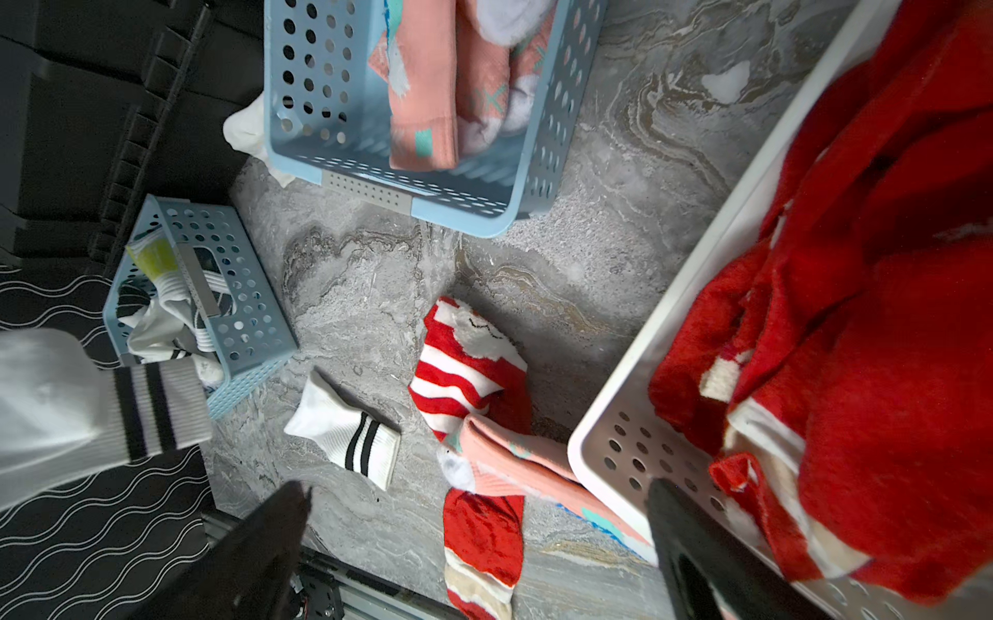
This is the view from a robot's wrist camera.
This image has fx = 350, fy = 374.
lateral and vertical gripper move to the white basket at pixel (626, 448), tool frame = 0.08 meters to the right, 0.07 meters down.
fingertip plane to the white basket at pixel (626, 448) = 0.08 meters.
